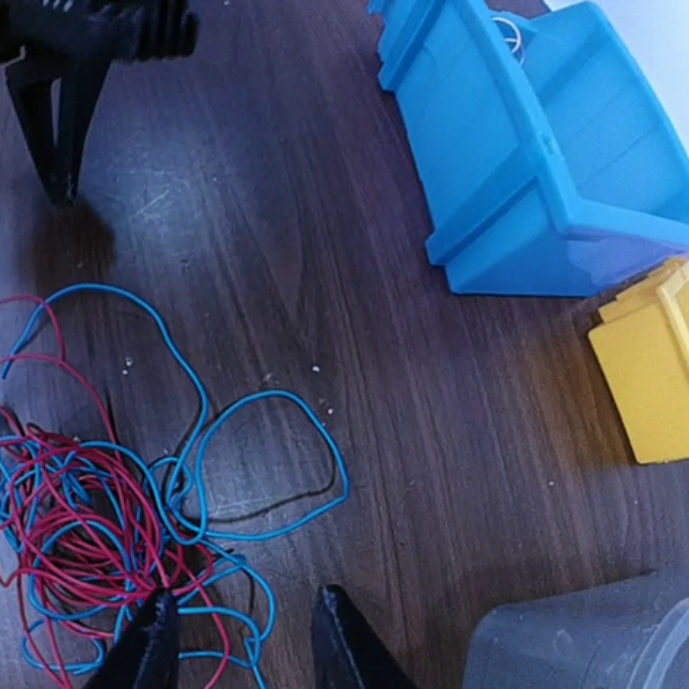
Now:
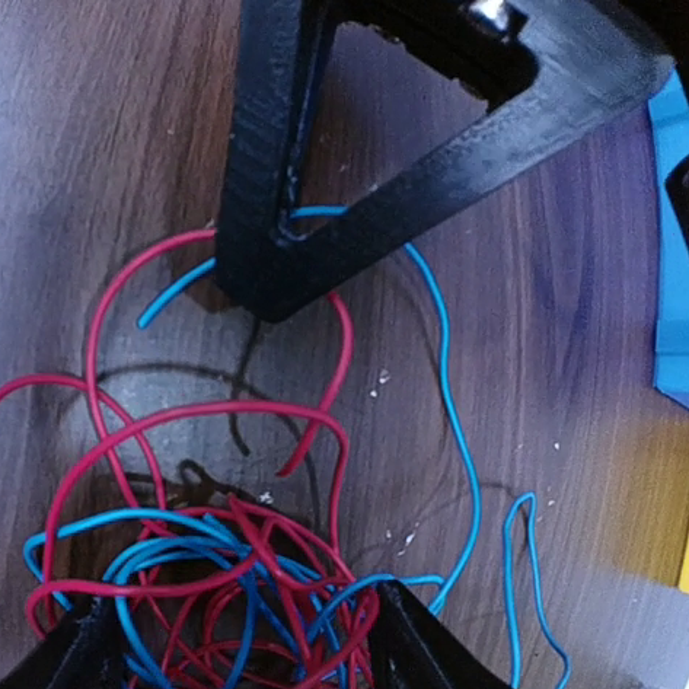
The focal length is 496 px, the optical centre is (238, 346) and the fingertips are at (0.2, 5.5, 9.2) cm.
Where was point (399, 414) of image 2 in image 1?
[147, 379]
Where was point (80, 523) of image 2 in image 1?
out of view
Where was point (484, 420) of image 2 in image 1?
[220, 366]
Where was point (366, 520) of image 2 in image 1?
[144, 444]
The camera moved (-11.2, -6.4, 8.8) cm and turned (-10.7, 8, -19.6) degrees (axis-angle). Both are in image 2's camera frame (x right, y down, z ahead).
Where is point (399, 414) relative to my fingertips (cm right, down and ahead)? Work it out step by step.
Match in image 1: (147, 379)
Lens distortion: small
With the camera's turn undone = (147, 379) rotated by (10.7, -8, 19.6) degrees = (83, 241)
Parallax in x = 83 - 399 = -316 px
Pixels from centre = 83 - 238 = -155 px
Depth = (focal length * move right - pixels from centre * move ahead) / parallax = (496 * (-11.2) - (-155) * 8.8) / (-316) = (-5555.2 - (-1364)) / (-316) = -4191.2 / (-316) = 13.3 cm
Right of the camera: about 4.5 cm
Down from the camera: about 1.9 cm
Offset = (right, down, depth) - fingertips = (4.5, 1.9, 13.3) - (0.2, 5.5, 9.2) = (4.3, -3.6, 4.1) cm
Would closing now pinch that exact spot? no
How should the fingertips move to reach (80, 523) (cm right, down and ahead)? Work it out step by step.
Match in image 1: out of view, so can't triangulate
Estimated depth: about 9.2 cm
Right of the camera: about -3.2 cm
Down from the camera: about 3.6 cm
Offset = (right, down, depth) - fingertips = (-3.2, 3.6, 9.2) - (0.2, 5.5, 9.2) = (-3.4, -1.9, 0.0) cm
Would closing now pinch that exact spot? maybe
